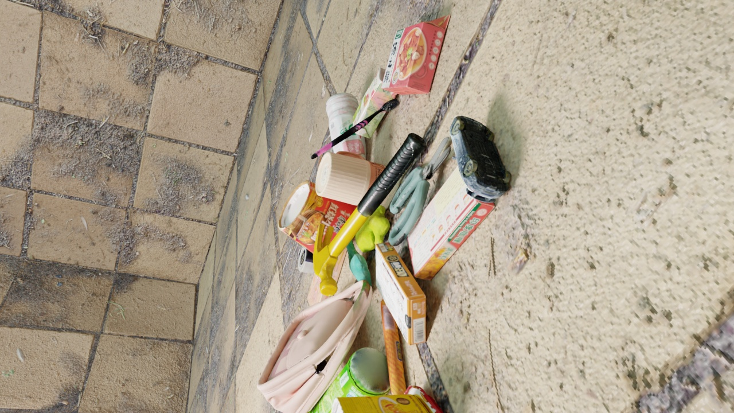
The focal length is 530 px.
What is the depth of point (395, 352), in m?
0.732
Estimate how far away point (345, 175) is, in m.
0.895
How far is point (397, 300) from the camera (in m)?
0.719
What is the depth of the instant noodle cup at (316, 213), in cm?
101.1
